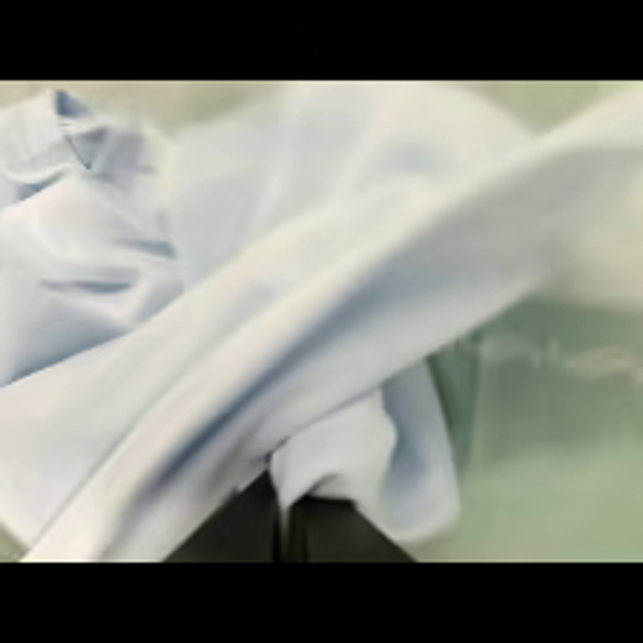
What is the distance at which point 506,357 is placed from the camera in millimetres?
254

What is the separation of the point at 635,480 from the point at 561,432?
0.029 meters

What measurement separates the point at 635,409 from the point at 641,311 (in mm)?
35

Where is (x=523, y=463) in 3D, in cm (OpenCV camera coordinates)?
(9.6, 4.2, 25.7)

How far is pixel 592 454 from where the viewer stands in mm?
244

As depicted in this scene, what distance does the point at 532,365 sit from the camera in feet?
0.821

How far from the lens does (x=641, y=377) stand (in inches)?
9.11

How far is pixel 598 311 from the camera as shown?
235mm

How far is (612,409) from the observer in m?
0.238

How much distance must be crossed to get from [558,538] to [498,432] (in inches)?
1.79

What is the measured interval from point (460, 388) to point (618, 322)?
6.1 cm

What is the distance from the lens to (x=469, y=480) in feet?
0.877

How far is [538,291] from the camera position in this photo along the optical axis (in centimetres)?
24.3

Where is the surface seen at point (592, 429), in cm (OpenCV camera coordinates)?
(11.6, 2.7, 24.3)

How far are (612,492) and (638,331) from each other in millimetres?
60

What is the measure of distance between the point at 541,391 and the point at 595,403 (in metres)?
0.019

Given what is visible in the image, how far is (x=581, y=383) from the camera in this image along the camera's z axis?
0.797 feet

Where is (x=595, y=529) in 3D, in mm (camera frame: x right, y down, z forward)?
(118, 64, 246)
